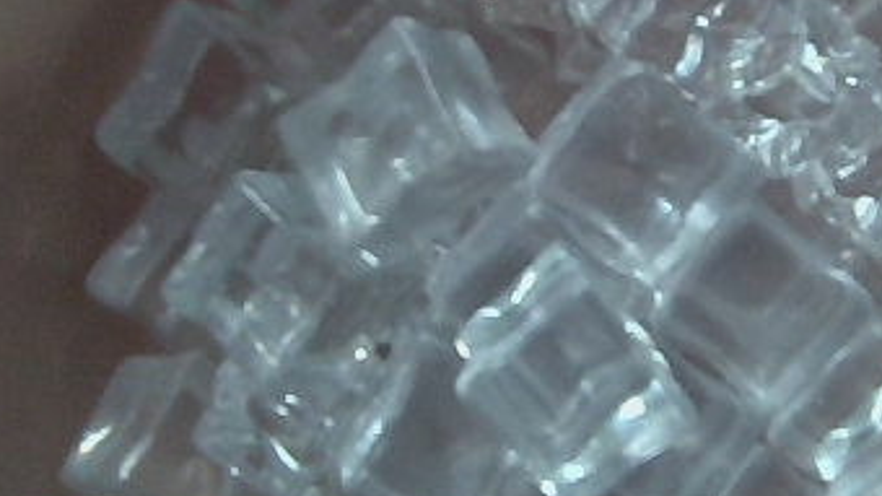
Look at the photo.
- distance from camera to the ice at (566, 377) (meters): 0.157
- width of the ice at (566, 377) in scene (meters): 0.028
